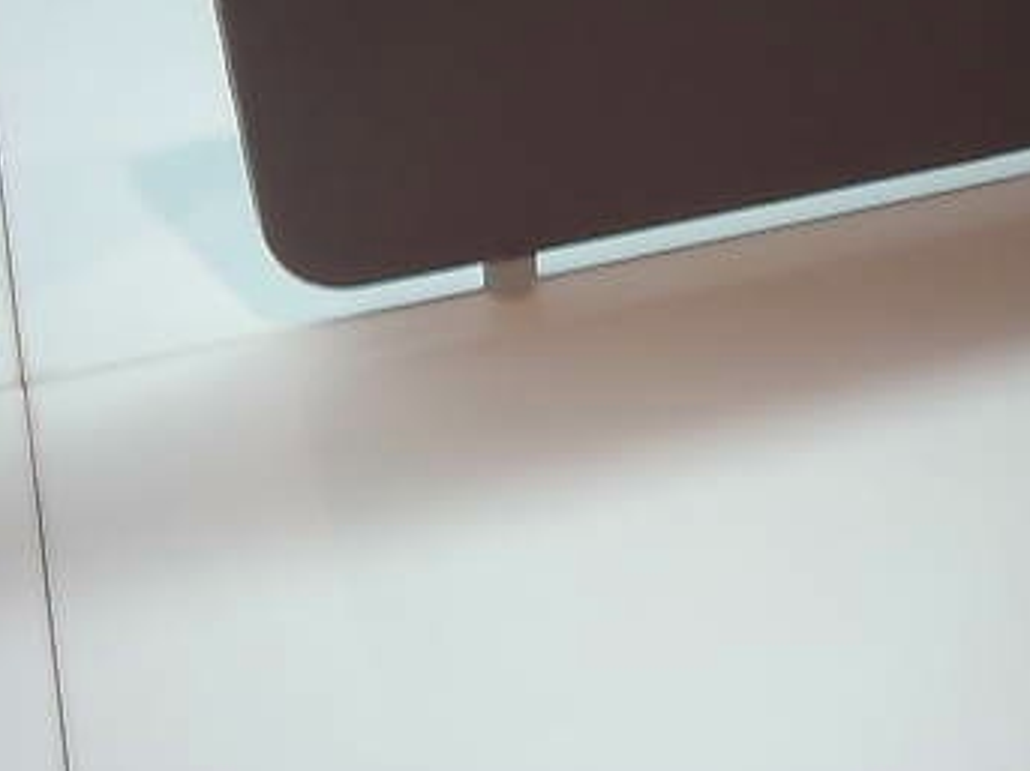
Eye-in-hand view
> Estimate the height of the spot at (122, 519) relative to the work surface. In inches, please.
It's 0.0 inches up.
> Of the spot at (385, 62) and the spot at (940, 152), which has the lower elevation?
The spot at (940, 152) is lower.
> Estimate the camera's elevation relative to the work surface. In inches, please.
The camera is at 13.1 inches.
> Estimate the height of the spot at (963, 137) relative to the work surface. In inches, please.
Its height is 1.7 inches.
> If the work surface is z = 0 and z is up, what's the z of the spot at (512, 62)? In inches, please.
It's 4.5 inches up.
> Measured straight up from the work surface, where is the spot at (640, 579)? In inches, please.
Its height is 0.0 inches.
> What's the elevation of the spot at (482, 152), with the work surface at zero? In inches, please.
It's 3.0 inches up.
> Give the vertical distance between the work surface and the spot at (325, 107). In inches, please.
Its height is 4.2 inches.
